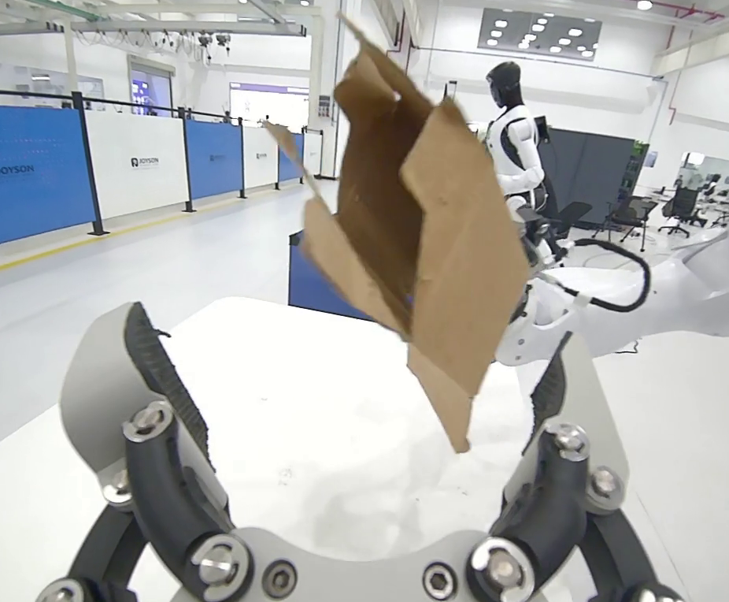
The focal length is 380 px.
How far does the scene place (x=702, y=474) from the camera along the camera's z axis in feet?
4.65

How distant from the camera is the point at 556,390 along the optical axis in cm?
9.9

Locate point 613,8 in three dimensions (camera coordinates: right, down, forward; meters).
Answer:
(3.912, -4.606, 5.791)

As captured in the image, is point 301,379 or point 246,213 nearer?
point 301,379

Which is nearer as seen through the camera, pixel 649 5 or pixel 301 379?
pixel 301 379

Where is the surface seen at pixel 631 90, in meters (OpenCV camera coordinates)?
(4.272, -3.377, 5.964)

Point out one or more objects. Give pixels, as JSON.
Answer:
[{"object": "carton", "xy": [419, 232]}]

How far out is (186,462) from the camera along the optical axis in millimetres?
80

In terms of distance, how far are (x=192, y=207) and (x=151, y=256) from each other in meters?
1.74

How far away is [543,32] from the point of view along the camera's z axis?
6.17m

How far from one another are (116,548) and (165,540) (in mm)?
18

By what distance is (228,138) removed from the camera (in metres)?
4.64

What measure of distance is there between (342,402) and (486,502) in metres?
0.22

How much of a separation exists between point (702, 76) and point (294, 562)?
26.673 feet

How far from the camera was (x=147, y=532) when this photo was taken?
2.57 inches

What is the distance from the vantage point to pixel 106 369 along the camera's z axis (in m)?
0.08

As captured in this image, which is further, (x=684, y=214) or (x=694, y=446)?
(x=684, y=214)

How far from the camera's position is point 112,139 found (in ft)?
10.58
